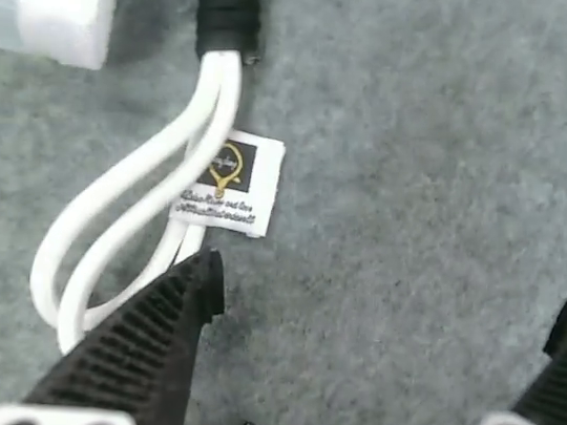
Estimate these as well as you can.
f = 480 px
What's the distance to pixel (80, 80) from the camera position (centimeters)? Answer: 12.5
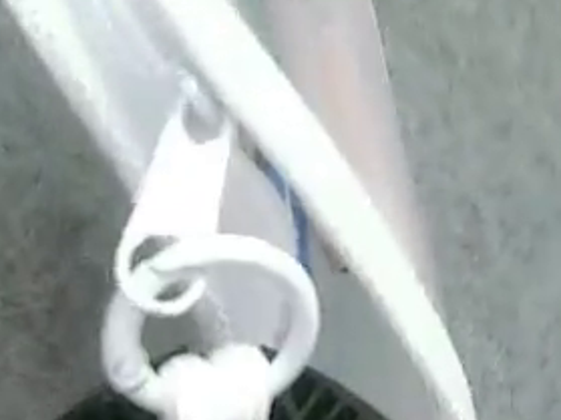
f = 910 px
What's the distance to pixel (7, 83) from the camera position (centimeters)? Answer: 29.4
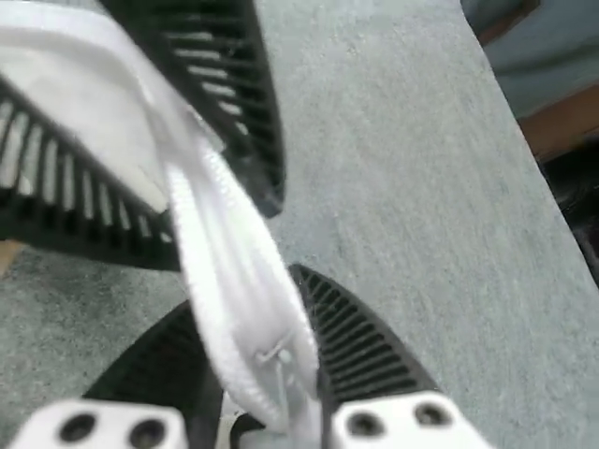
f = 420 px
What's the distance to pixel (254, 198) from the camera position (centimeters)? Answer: 9.5
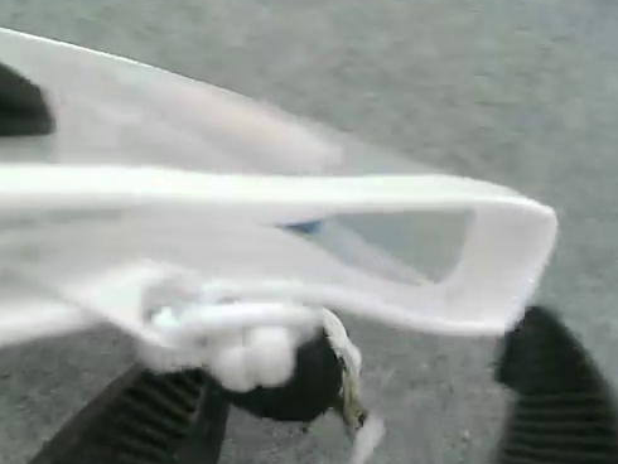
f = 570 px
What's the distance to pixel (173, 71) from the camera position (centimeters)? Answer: 31.7
